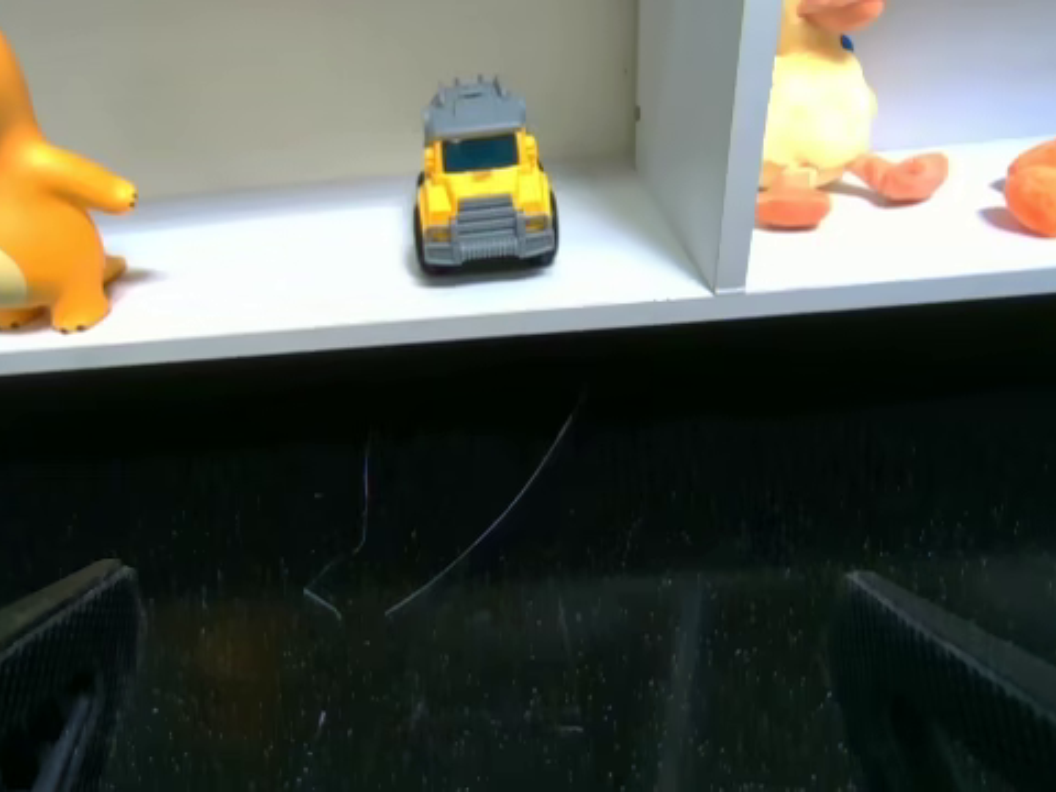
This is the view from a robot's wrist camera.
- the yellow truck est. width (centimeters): 5
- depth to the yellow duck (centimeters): 33
